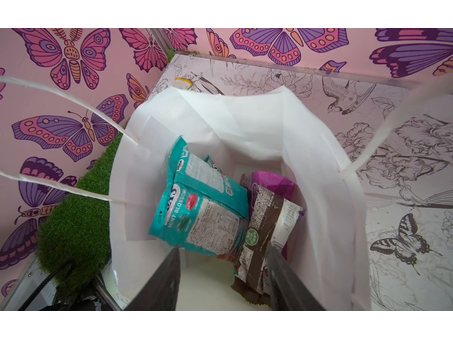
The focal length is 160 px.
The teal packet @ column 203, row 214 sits 95 millimeters from the gripper's fingertips.
